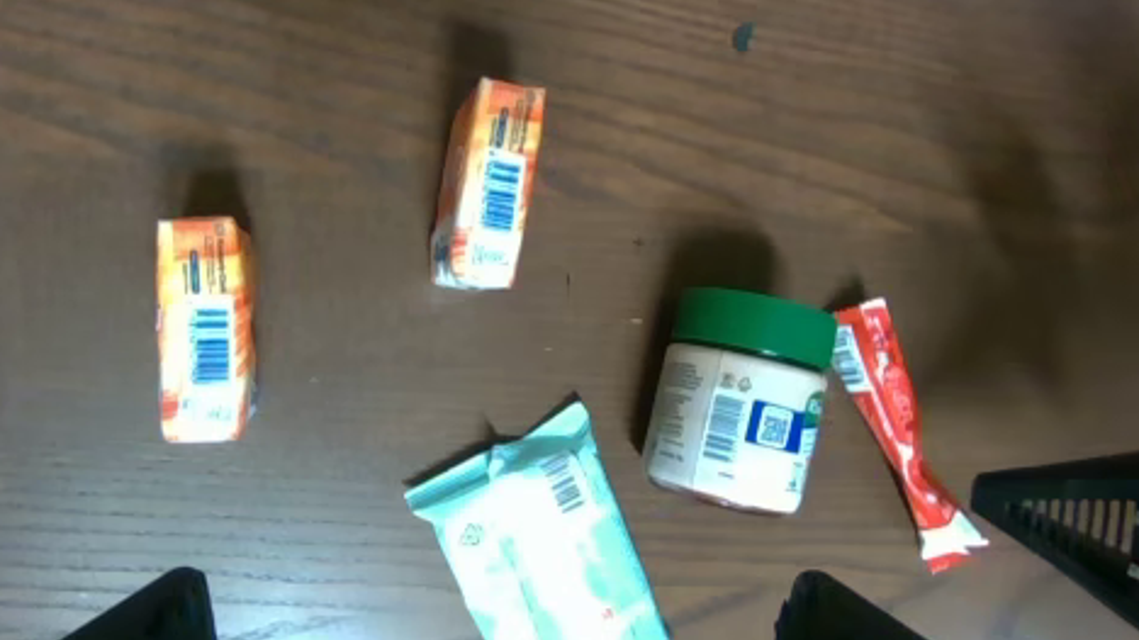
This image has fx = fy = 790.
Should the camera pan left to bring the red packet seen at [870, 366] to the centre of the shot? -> no
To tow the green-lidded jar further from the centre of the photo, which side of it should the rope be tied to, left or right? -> right
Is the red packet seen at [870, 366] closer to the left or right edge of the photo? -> right
